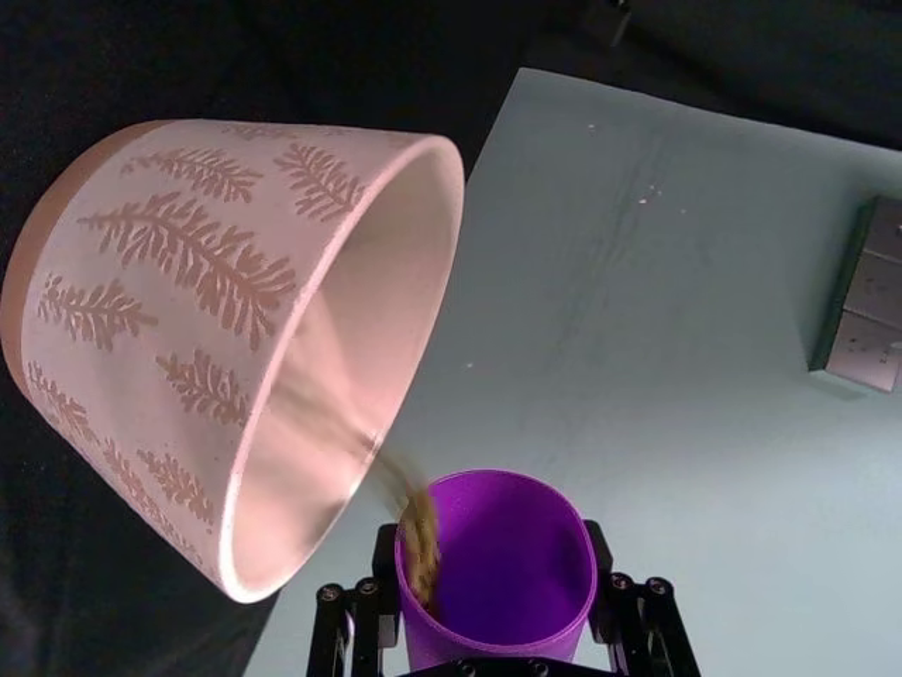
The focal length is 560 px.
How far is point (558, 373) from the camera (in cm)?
77.4
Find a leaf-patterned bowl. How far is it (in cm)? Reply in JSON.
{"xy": [183, 312], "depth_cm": 10.2}
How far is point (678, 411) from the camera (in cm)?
75.1
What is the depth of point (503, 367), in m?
0.78
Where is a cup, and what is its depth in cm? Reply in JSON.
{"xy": [493, 564], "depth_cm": 16.6}
